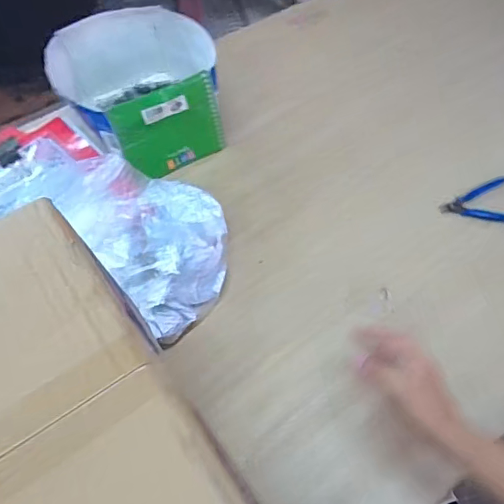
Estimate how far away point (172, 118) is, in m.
0.697
